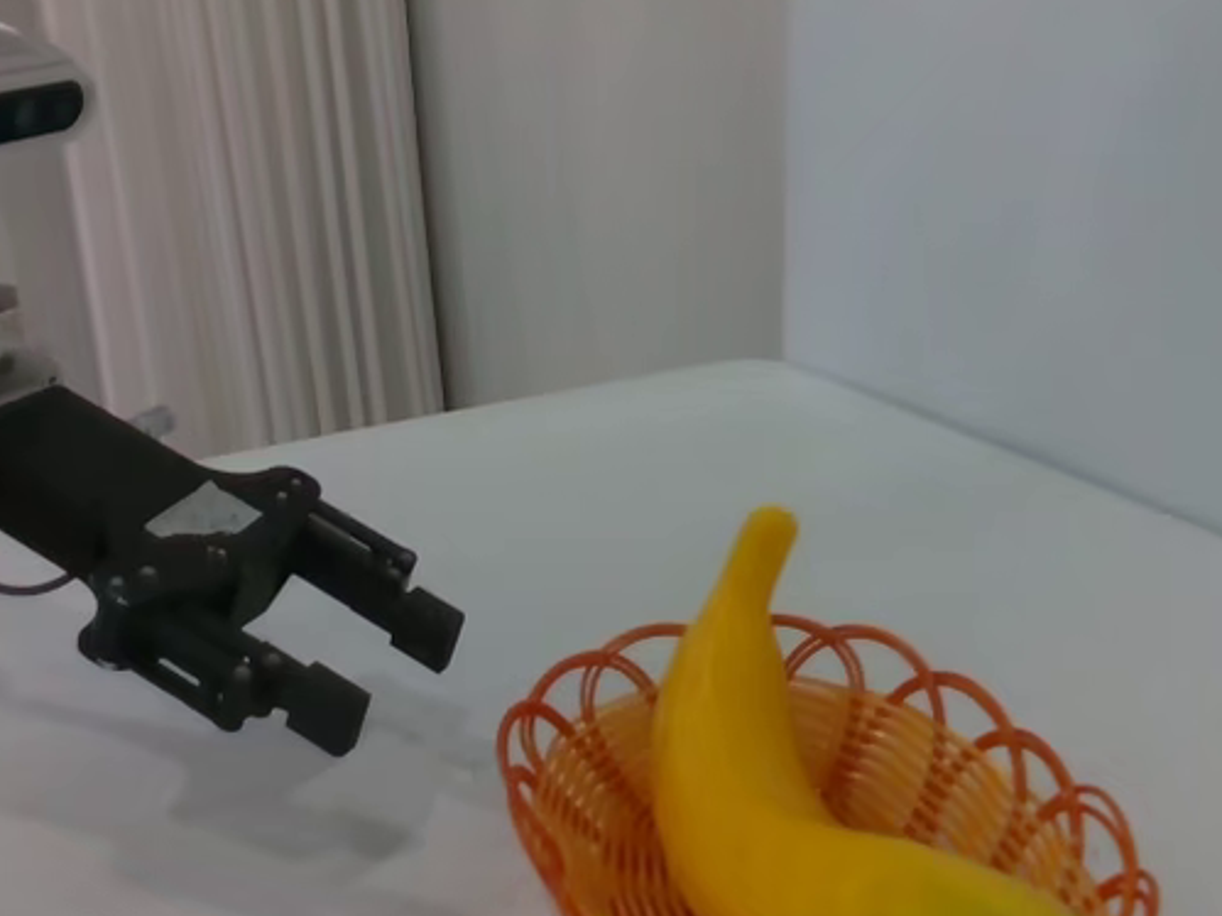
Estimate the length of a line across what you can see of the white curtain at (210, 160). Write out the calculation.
True span ≈ 42.2 cm
Edges: (70, 174), (412, 141)
Span in pixels = √((412 − 70)² + (174 − 141)²) = 344 px
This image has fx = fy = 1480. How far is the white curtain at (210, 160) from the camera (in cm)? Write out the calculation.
Depth = focal length × true span / span in pixels = 1480 × 42.2 / 344 = 181.6 cm
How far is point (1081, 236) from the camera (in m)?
0.608
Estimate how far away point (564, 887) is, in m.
0.321
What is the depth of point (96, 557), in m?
0.399
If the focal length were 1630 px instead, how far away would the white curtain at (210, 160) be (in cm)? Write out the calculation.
Depth = focal length × true span / span in pixels = 1630 × 42.2 / 344 = 200.0 cm
